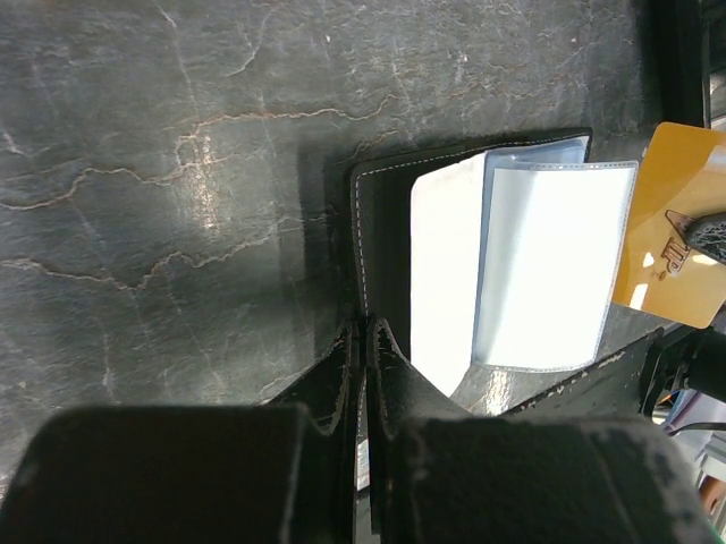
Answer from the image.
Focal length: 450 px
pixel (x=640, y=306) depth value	212 millimeters
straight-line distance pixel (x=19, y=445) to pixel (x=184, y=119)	92 millimeters
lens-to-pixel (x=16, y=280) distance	100 millimeters
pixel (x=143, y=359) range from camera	123 millimeters
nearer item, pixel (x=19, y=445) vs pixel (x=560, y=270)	pixel (x=19, y=445)
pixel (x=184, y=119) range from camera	111 millimeters
